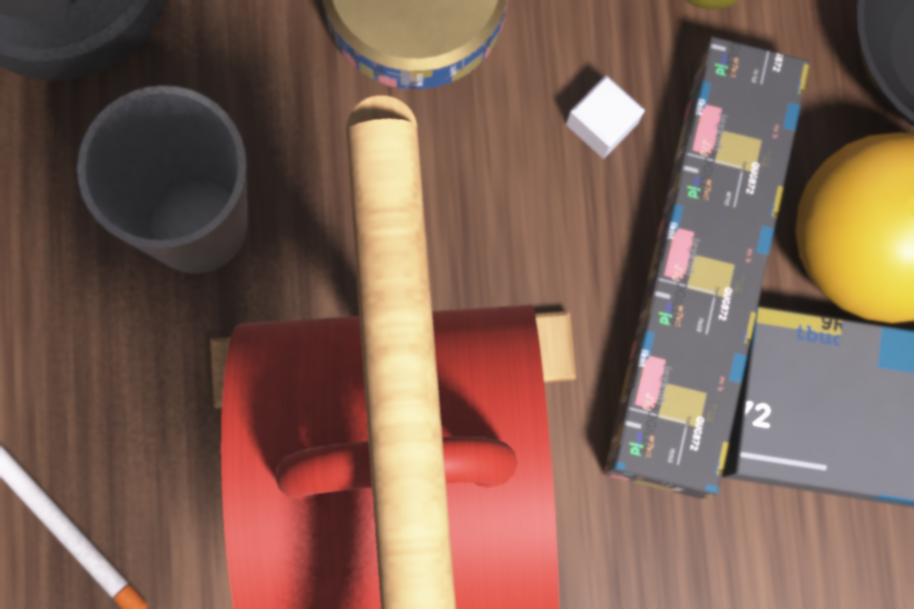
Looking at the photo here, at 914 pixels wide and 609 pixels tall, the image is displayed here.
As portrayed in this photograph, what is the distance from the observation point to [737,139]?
65.9cm

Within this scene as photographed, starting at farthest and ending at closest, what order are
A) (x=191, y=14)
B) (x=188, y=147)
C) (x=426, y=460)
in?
(x=191, y=14) → (x=188, y=147) → (x=426, y=460)

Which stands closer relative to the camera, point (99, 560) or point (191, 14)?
point (99, 560)

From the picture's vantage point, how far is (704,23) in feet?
2.319

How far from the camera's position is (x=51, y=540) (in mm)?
655

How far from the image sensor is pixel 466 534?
35.1 centimetres

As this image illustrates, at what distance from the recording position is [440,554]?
0.298 m

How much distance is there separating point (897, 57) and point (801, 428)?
0.617ft

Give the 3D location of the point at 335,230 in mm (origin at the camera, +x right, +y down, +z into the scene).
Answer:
(-55, -34, 683)

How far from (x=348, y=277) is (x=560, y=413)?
4.47 inches

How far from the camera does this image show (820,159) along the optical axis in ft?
2.287

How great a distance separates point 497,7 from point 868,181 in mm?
179

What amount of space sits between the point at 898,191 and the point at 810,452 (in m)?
0.117

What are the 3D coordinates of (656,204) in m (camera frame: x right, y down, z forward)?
(0.092, -0.046, 0.691)

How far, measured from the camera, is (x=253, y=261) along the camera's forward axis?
2.230 feet

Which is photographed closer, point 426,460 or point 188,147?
point 426,460

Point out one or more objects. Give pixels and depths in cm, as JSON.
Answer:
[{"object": "mug", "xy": [325, 404], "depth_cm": 35.8}, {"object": "box", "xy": [707, 270], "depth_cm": 64.8}]

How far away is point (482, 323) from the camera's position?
37.8 centimetres
